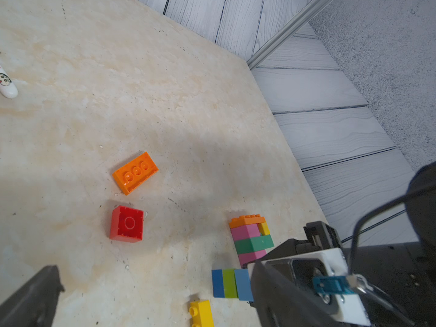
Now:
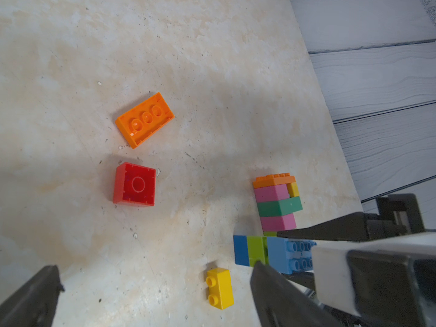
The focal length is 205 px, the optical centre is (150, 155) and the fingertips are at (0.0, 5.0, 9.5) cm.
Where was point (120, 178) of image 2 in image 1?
[115, 218]
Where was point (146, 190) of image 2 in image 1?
[136, 228]
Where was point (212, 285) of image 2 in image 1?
[194, 314]
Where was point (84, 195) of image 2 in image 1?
[87, 232]
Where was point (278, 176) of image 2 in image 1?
[249, 217]
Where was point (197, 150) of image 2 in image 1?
[179, 196]
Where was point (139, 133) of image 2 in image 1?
[130, 183]
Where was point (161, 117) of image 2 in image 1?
[147, 170]
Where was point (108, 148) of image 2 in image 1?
[106, 195]
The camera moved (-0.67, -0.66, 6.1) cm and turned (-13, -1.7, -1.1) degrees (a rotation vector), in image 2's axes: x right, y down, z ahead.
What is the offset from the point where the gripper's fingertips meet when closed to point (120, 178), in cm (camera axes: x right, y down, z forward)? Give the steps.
Same point in image 1: (115, 218)
Lens distortion: small
Without the rotation = (115, 218) rotated by (13, 1.7, 1.1) degrees = (122, 169)
Disparity in y = 169 - 178 = -9 px, too small to triangulate
Estimated depth ≈ 17.6 cm
Right of the camera ≈ -2.6 cm
Down from the camera ≈ 1.8 cm
Offset = (right, down, depth) - fingertips = (-2.6, 1.8, 17.6) - (0.0, 5.0, 9.5) = (-2.6, -3.2, 8.1) cm
Between the fingers? no
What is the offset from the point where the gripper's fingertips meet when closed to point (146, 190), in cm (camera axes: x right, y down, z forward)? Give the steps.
Same point in image 1: (136, 228)
Lens distortion: small, but non-square pixels can throw off triangulation
Estimated depth ≈ 17.9 cm
Right of the camera ≈ -0.4 cm
Down from the camera ≈ 2.9 cm
Offset = (right, down, depth) - fingertips = (-0.4, 2.9, 17.9) - (0.0, 5.0, 9.5) = (-0.4, -2.1, 8.4) cm
Between the fingers? no
